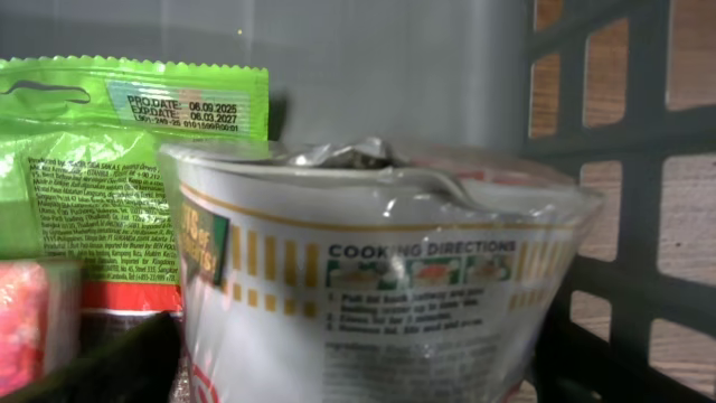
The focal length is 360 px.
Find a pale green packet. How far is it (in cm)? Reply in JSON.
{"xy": [93, 108], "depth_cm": 10.8}
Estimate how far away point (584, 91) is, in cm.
10.4
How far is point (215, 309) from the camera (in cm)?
6.3
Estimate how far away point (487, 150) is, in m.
0.140
